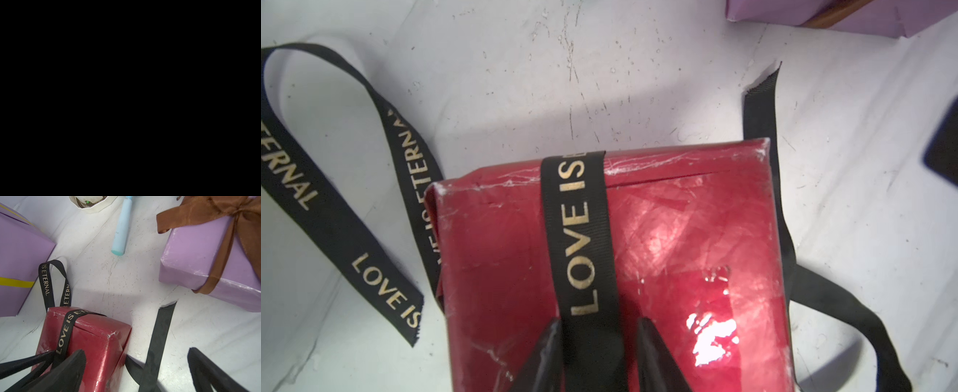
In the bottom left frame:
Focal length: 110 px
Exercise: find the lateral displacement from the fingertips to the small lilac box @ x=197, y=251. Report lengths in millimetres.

My estimate is 66 millimetres right.

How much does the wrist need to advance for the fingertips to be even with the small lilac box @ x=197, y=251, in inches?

2.4 inches along the approach axis.

